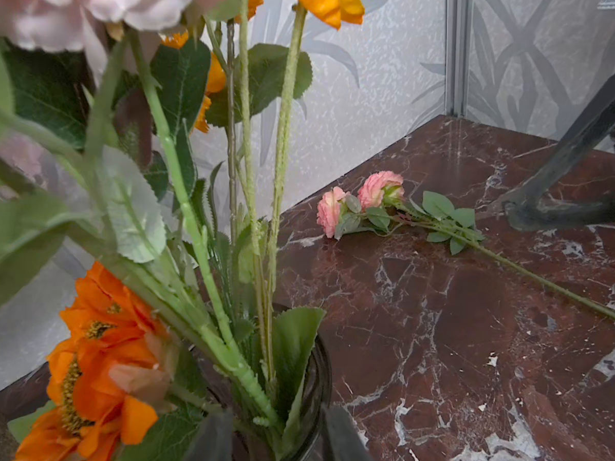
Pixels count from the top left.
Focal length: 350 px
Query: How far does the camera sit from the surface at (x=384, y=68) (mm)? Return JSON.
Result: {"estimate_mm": 690}
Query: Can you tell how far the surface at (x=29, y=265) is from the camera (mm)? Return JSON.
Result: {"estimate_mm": 77}
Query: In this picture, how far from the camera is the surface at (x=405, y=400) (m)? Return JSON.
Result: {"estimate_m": 0.359}
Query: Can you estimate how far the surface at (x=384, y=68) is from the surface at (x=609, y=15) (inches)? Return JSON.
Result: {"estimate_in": 12.9}
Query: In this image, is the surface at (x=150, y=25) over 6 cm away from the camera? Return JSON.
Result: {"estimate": true}
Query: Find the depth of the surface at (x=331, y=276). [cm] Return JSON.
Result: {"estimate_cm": 50.3}
